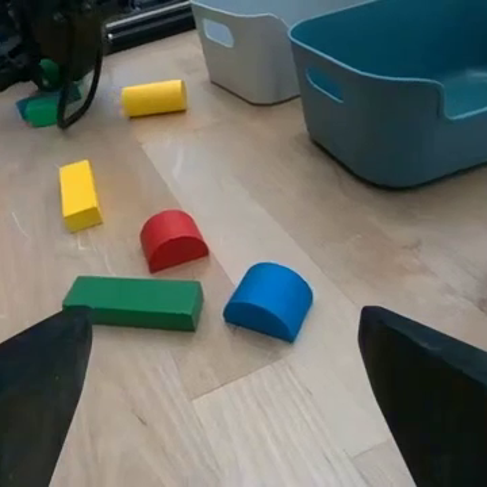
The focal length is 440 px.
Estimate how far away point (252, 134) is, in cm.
37.3
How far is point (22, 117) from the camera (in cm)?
49.3
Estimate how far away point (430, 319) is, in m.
0.20
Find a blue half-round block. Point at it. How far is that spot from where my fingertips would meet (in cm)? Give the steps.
Where the fingertips would meet: at (225, 319), depth: about 10.9 cm
Blue half-round block: at (269, 300), depth: about 20.6 cm
Ahead = object depth - fingertip depth = 20.6 - 10.9 = 9.7 cm
Right of the fingertips: about 3.0 cm
Down from the fingertips: about 0.8 cm
Total distance = sqrt(ahead^2 + right^2 + down^2) = sqrt(9.7^2 + 3.0^2 + 0.8^2) = 10.2 cm
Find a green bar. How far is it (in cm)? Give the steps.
Location: (134, 300)
Edges: (64, 299), (202, 306)
Apparent span = sqrt((202 - 64)^2 + (306 - 299)^2) = 138 px
Real span: about 7.6 cm
Depth = focal length * real span / apparent span = 440 * 7.6 / 138 = 24.2 cm
